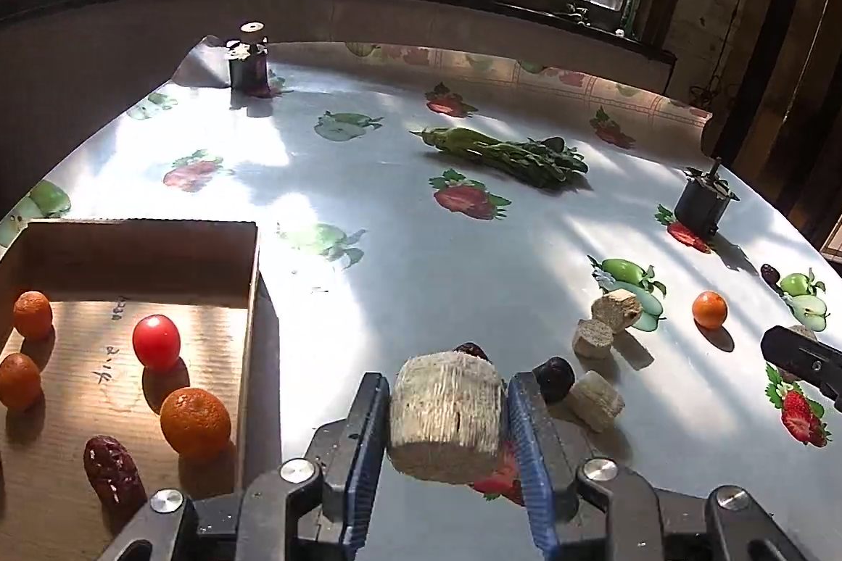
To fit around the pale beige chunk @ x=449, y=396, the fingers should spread 0.03 meters.
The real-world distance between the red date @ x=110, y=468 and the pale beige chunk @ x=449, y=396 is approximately 0.16 meters.
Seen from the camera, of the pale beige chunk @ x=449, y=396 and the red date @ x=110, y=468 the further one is the red date.
